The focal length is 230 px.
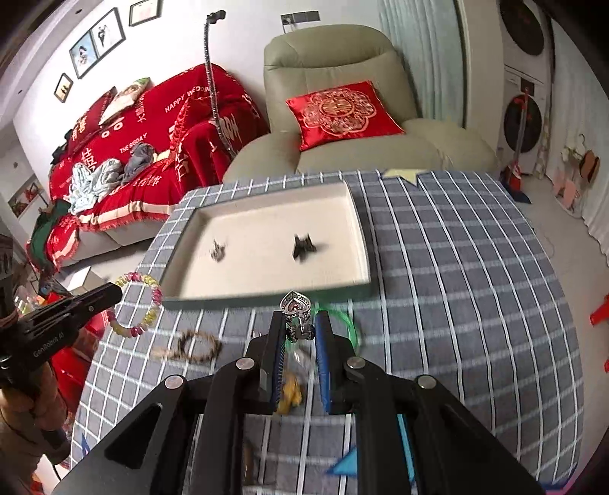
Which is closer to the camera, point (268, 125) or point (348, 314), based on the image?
point (348, 314)

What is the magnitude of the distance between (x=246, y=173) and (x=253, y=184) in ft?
0.784

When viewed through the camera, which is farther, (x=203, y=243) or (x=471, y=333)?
(x=203, y=243)

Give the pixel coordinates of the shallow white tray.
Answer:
[355, 225]

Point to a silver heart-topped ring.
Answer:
(296, 306)

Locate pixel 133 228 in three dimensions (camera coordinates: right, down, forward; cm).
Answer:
(-96.0, -18.5, 111.1)

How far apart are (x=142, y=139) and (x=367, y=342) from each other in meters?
1.846

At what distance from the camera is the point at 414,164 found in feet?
2.008

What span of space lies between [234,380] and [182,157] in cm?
99.7

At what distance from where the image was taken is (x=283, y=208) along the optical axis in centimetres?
40.7

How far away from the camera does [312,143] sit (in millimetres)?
812

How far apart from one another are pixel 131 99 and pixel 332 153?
5.038 feet

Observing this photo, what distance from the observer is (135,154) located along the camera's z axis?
3.875ft

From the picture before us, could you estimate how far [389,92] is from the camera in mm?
886

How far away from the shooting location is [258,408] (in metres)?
0.061

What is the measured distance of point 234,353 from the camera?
0.250 m

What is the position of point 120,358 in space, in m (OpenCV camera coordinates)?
(-0.281, 0.157, 0.267)

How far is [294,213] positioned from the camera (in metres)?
0.392

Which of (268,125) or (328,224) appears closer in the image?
(328,224)
